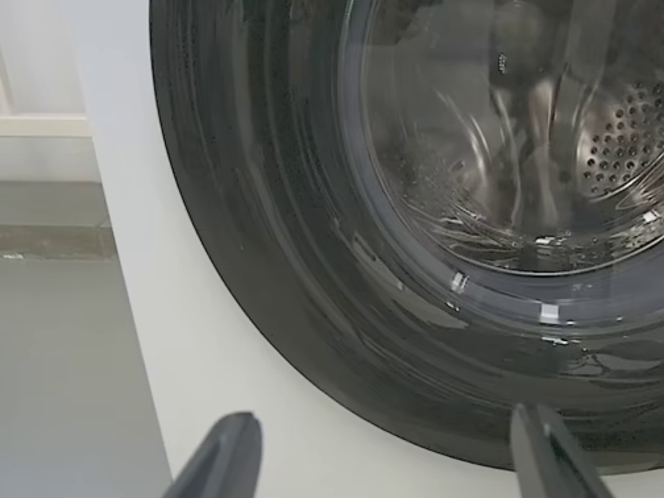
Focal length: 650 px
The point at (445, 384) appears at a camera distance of 40 centimeters.
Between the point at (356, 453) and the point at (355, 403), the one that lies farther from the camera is the point at (356, 453).
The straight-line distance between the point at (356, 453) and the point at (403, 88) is 26 centimeters.
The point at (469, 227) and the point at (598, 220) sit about 9 centimeters from each other.
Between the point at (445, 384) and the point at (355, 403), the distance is 6 centimeters.
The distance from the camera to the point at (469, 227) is 42 centimeters.
